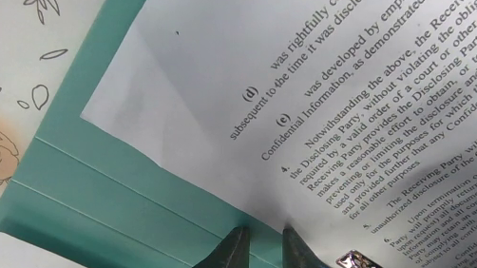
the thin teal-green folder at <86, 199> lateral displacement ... Left by 7 centimeters.
